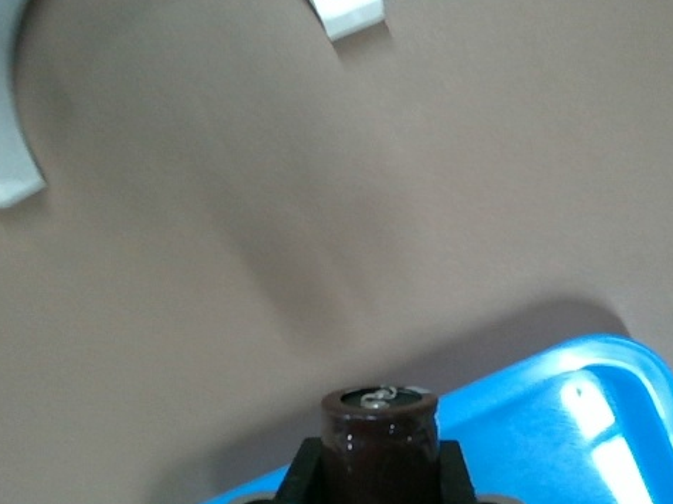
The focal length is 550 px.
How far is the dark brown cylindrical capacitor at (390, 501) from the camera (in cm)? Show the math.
Physical size ≈ 2.8 cm
Edge pixels: (325, 501), (439, 501)
Size in pixels = 439 − 325 = 114 px
Depth = focal length × physical size / size in pixels = 550 × 2.8 / 114 = 13.5 cm
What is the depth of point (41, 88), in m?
0.247
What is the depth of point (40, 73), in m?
0.245
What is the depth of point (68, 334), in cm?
26.7
